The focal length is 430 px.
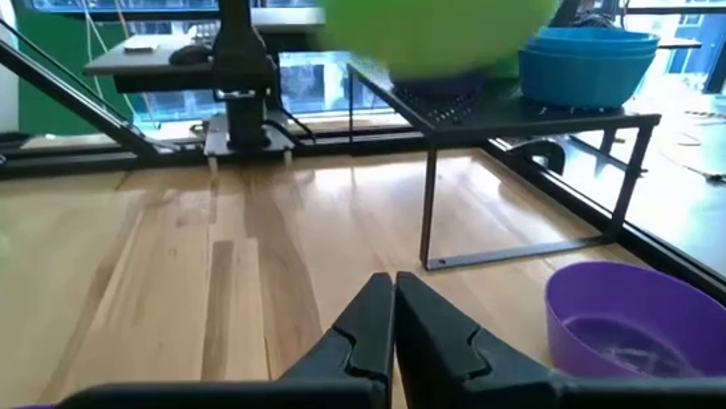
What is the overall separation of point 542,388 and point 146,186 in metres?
0.601

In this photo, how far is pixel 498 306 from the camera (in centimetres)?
35.7

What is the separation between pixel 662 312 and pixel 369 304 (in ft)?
1.077

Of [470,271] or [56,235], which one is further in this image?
[56,235]

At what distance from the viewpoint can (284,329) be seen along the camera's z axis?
32.7cm

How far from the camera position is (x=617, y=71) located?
370mm

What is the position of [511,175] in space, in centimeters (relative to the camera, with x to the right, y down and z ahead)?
(20.6, -3.9, 60.4)

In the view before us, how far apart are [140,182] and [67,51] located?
3148 mm

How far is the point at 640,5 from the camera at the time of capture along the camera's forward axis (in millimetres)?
3739

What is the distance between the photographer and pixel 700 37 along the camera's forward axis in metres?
3.920

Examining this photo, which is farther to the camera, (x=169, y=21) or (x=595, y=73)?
(x=169, y=21)

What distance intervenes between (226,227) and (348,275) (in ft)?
0.522

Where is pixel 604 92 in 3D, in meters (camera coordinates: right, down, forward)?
(0.211, -0.098, 0.381)

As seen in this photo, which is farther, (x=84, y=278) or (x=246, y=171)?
(x=246, y=171)

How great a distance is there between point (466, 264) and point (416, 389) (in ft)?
1.113

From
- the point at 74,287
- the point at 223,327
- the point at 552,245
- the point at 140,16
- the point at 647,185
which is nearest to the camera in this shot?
the point at 223,327

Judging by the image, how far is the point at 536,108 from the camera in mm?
397

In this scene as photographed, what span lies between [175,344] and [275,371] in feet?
0.269

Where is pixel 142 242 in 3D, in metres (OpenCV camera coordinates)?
(-0.226, 0.039, 0.436)

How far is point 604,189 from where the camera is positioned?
0.520m

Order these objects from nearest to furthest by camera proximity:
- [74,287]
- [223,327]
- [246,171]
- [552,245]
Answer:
[223,327] < [74,287] < [552,245] < [246,171]

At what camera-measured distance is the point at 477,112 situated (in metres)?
0.382

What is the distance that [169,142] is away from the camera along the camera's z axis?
64.5 cm
